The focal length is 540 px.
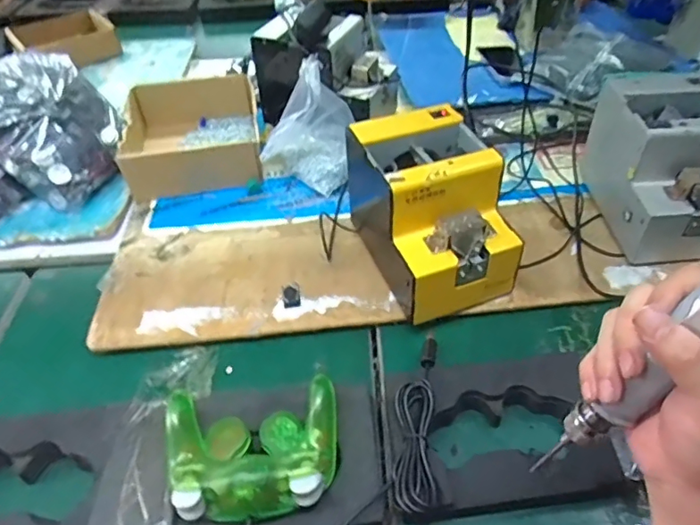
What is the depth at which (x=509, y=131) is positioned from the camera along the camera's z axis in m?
0.797

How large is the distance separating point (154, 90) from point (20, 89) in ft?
0.602

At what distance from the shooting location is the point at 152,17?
4.295ft

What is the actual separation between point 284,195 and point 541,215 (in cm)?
34.5

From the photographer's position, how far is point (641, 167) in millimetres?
566

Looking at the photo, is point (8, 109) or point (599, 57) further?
point (599, 57)

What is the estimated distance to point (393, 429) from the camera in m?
0.459

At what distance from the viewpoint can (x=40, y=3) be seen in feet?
4.364

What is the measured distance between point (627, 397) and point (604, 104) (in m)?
0.481

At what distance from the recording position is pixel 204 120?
879 millimetres

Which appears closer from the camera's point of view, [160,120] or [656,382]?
[656,382]

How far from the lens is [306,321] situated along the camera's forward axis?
58.2 cm

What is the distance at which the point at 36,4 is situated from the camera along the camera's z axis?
1.332 metres

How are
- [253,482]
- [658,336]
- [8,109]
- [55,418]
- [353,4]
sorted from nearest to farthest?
[658,336]
[253,482]
[55,418]
[8,109]
[353,4]

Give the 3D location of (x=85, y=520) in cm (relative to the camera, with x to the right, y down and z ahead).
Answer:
(-20.4, 20.0, 43.5)

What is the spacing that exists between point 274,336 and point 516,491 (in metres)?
0.286

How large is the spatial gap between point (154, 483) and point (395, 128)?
1.326ft

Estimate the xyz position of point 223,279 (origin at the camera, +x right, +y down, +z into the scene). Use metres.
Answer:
(-0.145, 0.020, 0.636)

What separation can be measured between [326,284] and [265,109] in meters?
0.364

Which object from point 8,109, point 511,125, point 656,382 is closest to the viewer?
point 656,382

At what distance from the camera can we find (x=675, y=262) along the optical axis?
0.595 meters

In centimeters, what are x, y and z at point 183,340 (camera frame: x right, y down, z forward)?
(-17.3, 8.2, 57.8)

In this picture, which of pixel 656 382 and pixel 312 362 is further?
pixel 312 362
